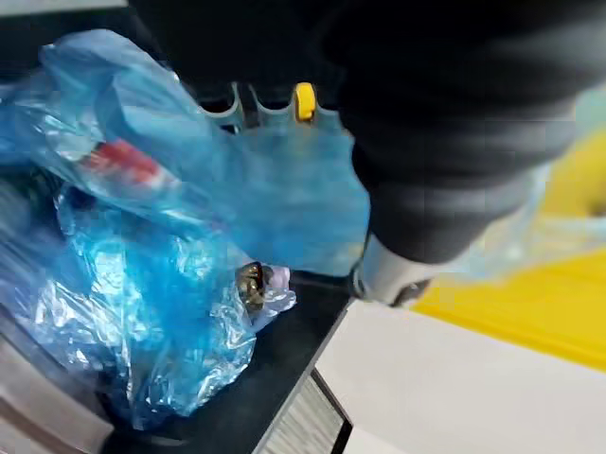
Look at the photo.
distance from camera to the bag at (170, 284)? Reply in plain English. Looks like 260 millimetres.
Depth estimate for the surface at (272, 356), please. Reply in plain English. 313 millimetres, roughly.
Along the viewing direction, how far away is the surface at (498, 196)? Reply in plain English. The surface at (498, 196) sits about 62 millimetres away.
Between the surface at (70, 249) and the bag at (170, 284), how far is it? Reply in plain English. It comes to 78 millimetres.
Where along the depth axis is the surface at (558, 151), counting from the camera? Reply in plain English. The camera is 52 millimetres from the surface at (558, 151).
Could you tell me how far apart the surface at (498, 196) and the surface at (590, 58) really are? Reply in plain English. I'd say 28 millimetres.
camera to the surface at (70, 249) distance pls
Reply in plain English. The surface at (70, 249) sits about 221 millimetres away.
